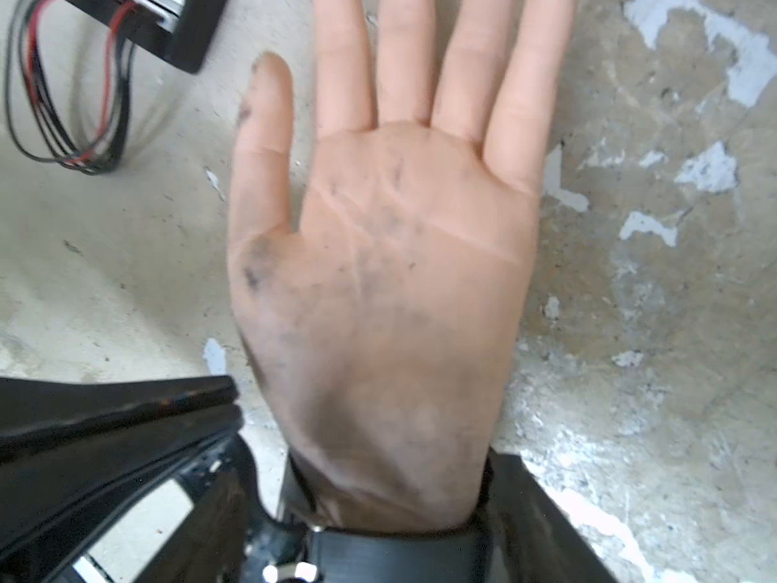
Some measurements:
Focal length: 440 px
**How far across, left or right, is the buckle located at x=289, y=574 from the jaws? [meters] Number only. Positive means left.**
0.021

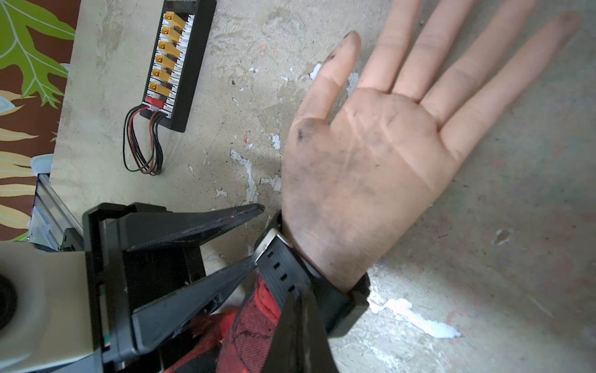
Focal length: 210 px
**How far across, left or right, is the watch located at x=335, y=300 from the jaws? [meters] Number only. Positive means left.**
-0.019

